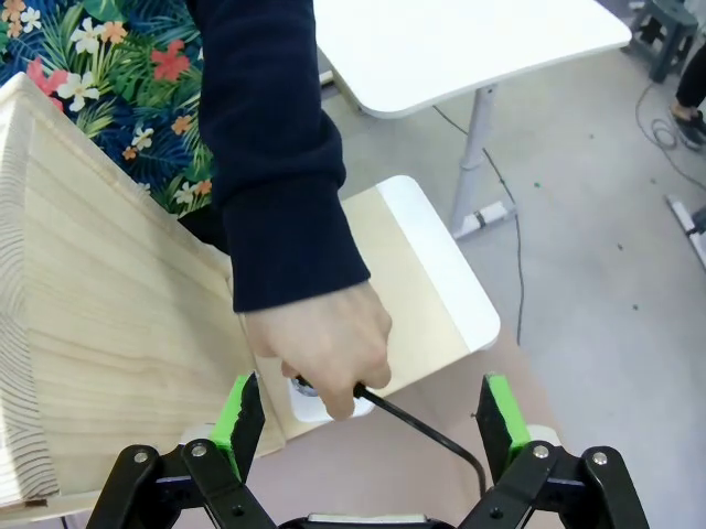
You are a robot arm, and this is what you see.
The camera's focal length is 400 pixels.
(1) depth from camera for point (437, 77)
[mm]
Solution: Maybe 548 mm.
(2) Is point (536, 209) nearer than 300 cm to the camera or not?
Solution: Yes
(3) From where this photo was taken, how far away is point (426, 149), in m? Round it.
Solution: 1.55 m or so.
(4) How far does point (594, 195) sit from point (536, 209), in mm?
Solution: approx 289 mm
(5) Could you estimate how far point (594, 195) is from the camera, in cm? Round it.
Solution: I'd estimate 139 cm.
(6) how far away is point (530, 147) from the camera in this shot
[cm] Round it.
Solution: 150 cm.
